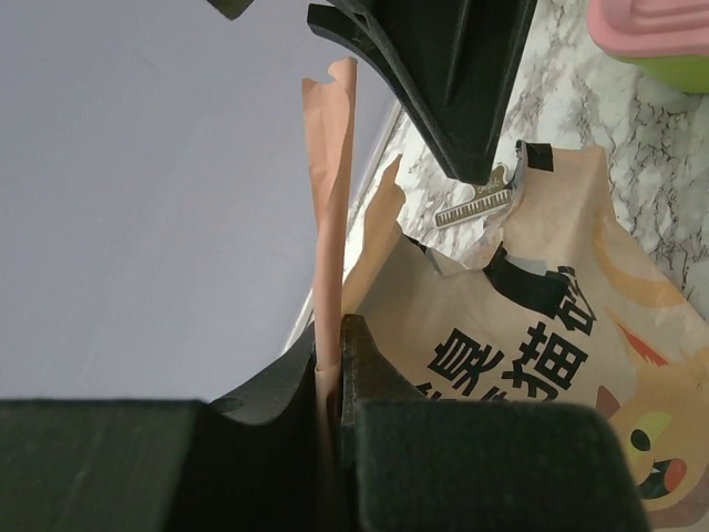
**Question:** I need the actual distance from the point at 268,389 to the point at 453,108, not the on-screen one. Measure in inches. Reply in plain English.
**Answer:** As the crow flies, the point at 268,389 to the point at 453,108 is 5.5 inches.

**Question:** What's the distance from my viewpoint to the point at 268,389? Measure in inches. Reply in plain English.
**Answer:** The z-distance from the camera to the point at 268,389 is 3.3 inches.

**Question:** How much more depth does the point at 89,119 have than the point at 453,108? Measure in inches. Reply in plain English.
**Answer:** Along the depth axis, the point at 89,119 lies beyond the point at 453,108 by 12.0 inches.

